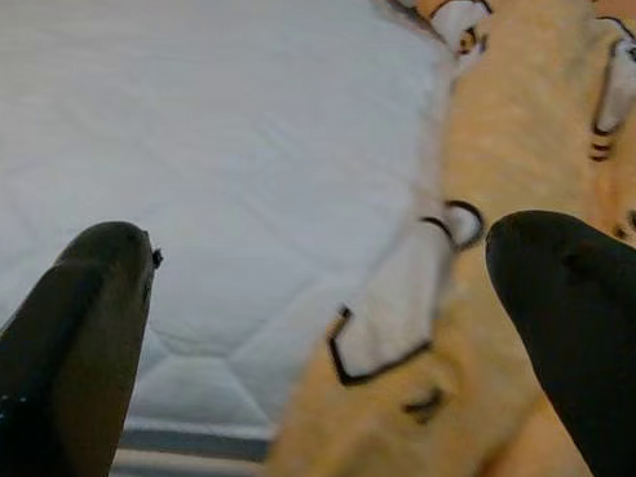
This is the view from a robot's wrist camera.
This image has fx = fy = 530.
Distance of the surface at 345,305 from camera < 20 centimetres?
no
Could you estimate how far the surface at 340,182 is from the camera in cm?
42.0
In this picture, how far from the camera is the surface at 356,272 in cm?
36.1
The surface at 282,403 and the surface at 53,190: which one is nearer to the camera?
surface at 282,403
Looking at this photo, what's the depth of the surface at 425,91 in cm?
55.9
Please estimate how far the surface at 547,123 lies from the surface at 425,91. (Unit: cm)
17.7
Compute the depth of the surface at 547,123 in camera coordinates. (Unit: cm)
40.8
